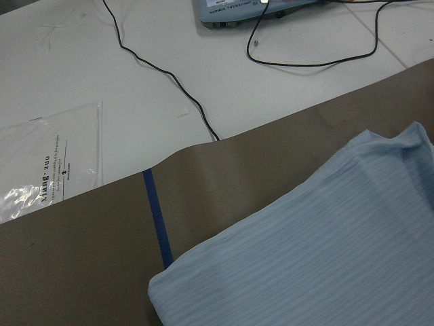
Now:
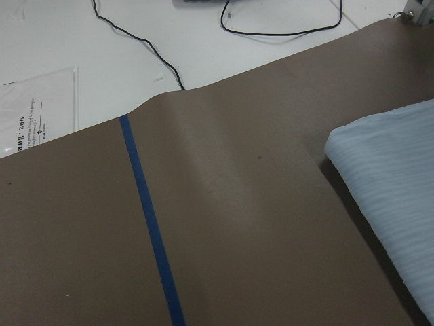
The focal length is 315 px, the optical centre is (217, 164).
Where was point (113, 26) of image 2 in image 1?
[137, 58]
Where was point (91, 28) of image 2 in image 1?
[115, 59]
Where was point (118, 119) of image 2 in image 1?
[141, 174]
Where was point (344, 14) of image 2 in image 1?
[380, 41]
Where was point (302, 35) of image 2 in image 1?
[334, 65]
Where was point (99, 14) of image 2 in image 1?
[123, 45]
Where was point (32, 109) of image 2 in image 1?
[57, 147]
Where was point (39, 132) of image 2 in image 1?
[64, 172]
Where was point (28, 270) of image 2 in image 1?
out of view
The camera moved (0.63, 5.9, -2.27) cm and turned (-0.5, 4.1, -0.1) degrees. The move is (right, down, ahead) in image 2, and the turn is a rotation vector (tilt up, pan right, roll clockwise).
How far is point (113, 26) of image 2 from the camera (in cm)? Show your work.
Same point in image 1: (137, 58)
Lens distortion: small
With the camera's turn undone = (137, 58) rotated by (0.5, -4.1, 0.1) degrees = (112, 52)
Disparity in y = 52 − 26 = 26 px
Pixels from centre = 52 − 164 = -112 px
Depth = (focal length × move down − pixels from centre × move ahead) ÷ disparity = (315 × 5.9 − (-112) × (-2.27)) ÷ 26 = (1858.5 − 254.24) ÷ 26 = 1604.26 ÷ 26 = 61.7 cm
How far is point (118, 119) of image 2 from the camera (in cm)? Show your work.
Same point in image 1: (141, 174)
Lens distortion: small
With the camera's turn undone = (141, 174) rotated by (0.5, -4.1, 0.1) degrees = (117, 171)
Disparity in y = 171 − 119 = 52 px
Pixels from centre = 171 − 164 = 7 px
Depth = (focal length × move down − pixels from centre × move ahead) ÷ disparity = (315 × 5.9 − 7 × (-2.27)) ÷ 52 = (1858.5 − (-15.89)) ÷ 52 = 1874.39 ÷ 52 = 36.0 cm
